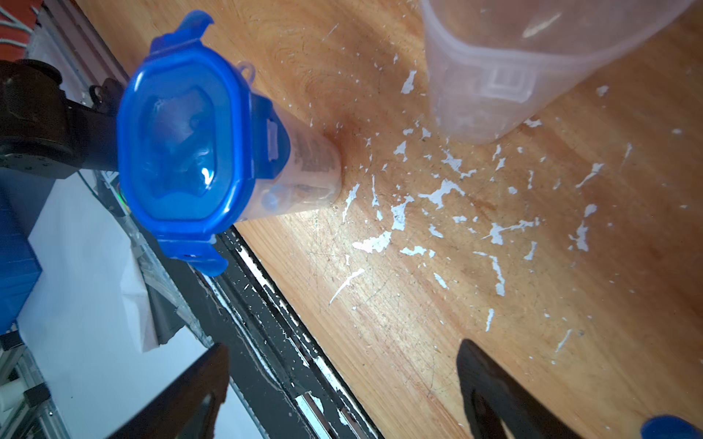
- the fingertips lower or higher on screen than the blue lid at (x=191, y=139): Lower.
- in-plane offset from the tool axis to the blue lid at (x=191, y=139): 6.7 centimeters left; 6.7 centimeters up.
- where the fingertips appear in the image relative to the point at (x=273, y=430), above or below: Above.
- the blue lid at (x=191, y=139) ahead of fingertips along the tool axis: 4.6 centimeters.
